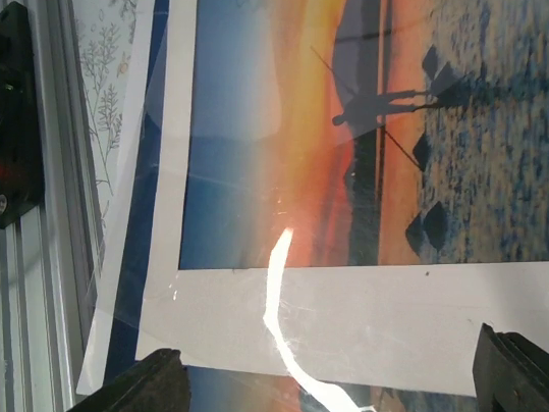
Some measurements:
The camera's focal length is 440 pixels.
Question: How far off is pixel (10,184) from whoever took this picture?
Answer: 13.6 in

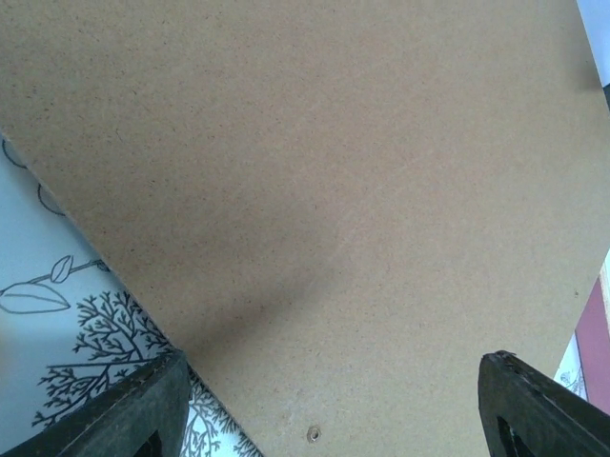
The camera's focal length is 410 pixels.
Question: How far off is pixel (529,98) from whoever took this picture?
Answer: 8.8 in

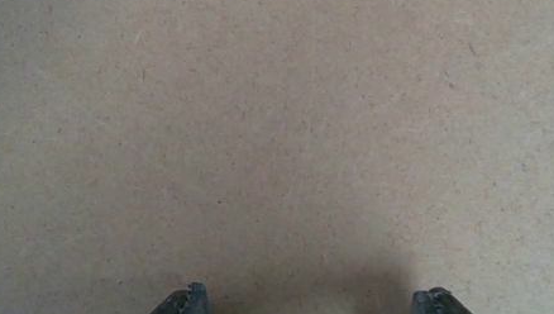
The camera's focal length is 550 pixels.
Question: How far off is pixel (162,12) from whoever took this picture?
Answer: 4.0 in

